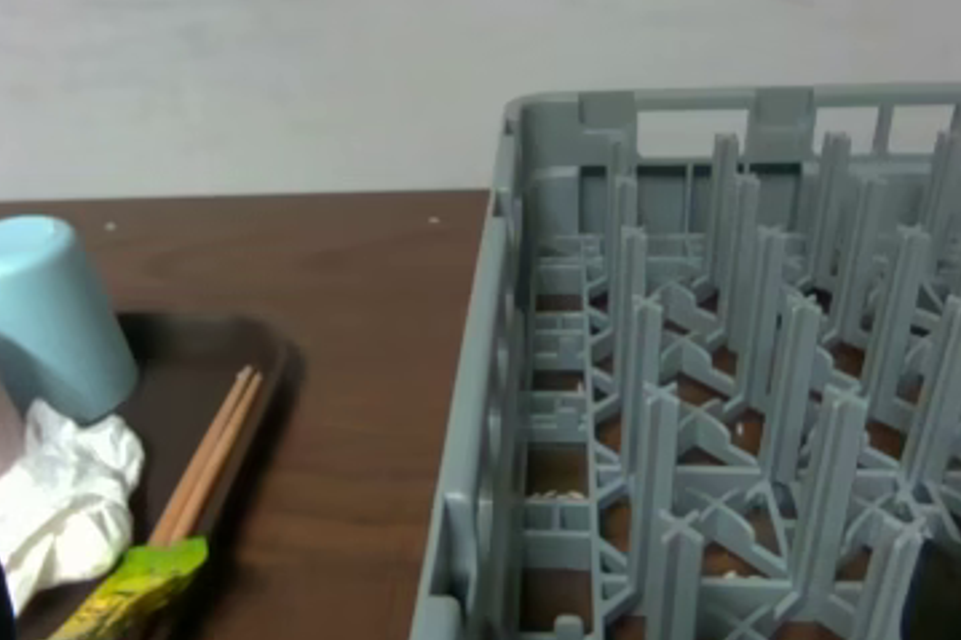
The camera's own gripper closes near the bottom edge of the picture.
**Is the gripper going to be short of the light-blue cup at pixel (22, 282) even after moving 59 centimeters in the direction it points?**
no

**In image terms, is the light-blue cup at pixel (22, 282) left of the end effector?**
yes

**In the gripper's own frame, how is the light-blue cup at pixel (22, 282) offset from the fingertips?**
left 18.9 centimeters / down 7.4 centimeters / forward 26.4 centimeters

